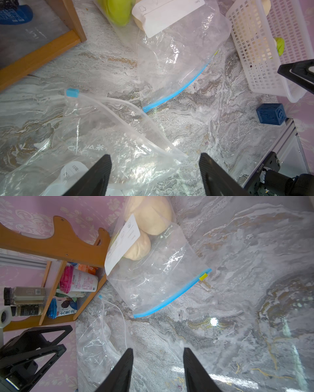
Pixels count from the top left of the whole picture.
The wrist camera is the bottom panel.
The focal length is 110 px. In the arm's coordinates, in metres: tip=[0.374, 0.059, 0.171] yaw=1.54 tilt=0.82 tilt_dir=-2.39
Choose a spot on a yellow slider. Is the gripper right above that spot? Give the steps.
Yellow slider: pixel (203, 276)
Where the gripper would land: (206, 324)
Offset right in the image: about -0.001 m
Offset up in the image: about 0.090 m
Image right, in the arm's axes = (cos(yaw), sin(yaw)) = (cos(1.54), sin(1.54)) = (0.031, 1.000)
Image up, in the arm's axes = (-sin(yaw), cos(yaw)) = (-1.000, 0.031)
Move = offset right * image right + offset up * image up = -0.001 * (0.031, 1.000) + 0.090 * (-1.000, 0.031) = (-0.090, 0.002) m
Goal = tip + move = (0.374, 0.059) + (-0.090, 0.002) = (0.284, 0.061) m
Length of the move = sqrt((-0.090)^2 + 0.002^2) = 0.090 m
Lined up (within 0.02 m)? 0.090 >= 0.02, so no
